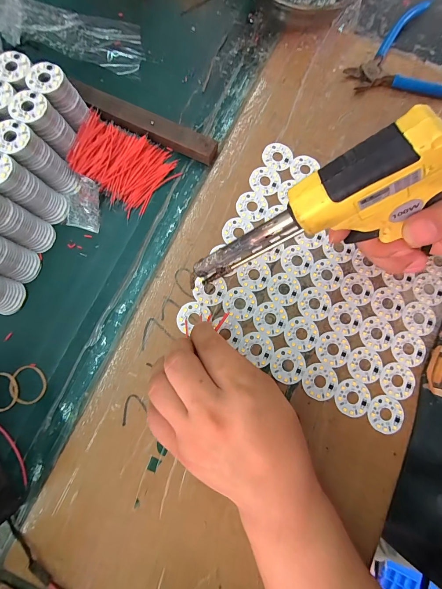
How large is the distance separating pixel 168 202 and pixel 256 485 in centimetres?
24.5

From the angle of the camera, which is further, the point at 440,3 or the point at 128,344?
the point at 440,3

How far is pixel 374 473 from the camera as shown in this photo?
0.235m

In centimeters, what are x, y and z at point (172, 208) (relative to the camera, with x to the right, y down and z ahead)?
(-4.7, -8.4, 27.6)

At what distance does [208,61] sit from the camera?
1.021 ft

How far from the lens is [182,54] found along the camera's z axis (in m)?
0.312

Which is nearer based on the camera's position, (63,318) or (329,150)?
(63,318)

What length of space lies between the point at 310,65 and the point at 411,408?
1.201ft

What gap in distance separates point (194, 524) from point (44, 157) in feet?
1.083

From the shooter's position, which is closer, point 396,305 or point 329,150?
point 396,305

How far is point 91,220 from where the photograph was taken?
268 millimetres

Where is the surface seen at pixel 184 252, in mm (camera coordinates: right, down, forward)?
(-34, -40, 265)

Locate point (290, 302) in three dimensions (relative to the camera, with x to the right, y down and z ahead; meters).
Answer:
(0.064, 0.007, 0.258)

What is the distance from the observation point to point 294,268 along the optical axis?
26.5 cm

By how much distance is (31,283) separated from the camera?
26.0cm

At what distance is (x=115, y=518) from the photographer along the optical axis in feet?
0.723

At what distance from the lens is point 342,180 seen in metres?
0.155

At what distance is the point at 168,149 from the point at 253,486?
0.301 meters

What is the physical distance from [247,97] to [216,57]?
0.063 meters

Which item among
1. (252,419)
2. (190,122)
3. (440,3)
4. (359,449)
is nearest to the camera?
(252,419)

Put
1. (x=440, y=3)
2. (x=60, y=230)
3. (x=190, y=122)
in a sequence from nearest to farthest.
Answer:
(x=60, y=230)
(x=190, y=122)
(x=440, y=3)

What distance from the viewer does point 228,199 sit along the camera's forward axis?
27.5cm

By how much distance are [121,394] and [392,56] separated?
45.8 centimetres
